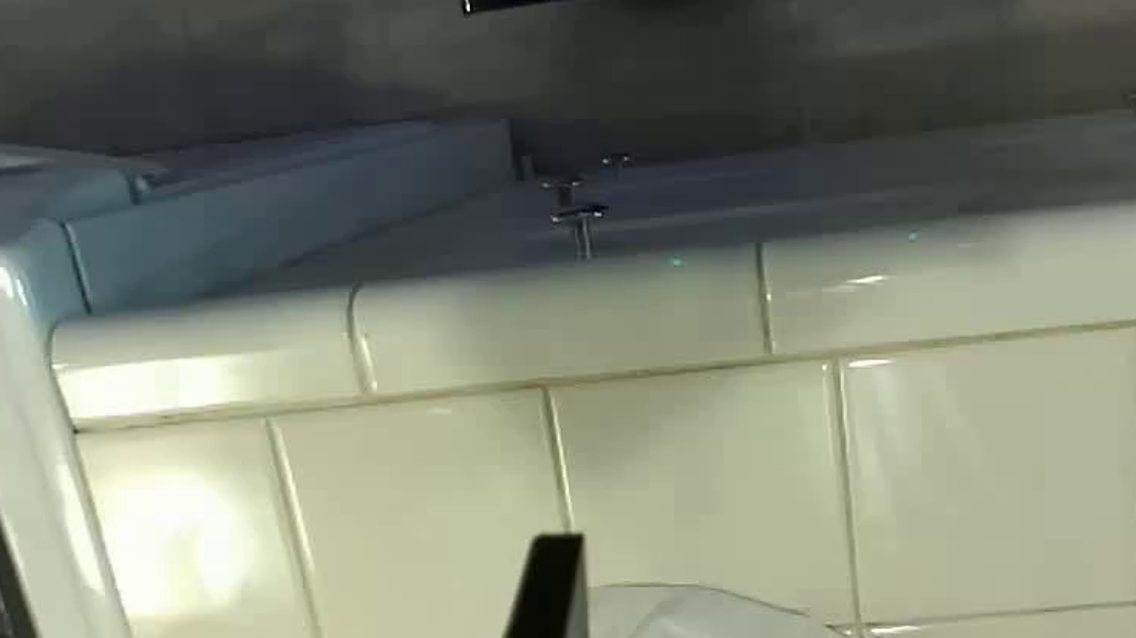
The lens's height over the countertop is 41.1 cm.
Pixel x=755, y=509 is 0.0 cm above the countertop.
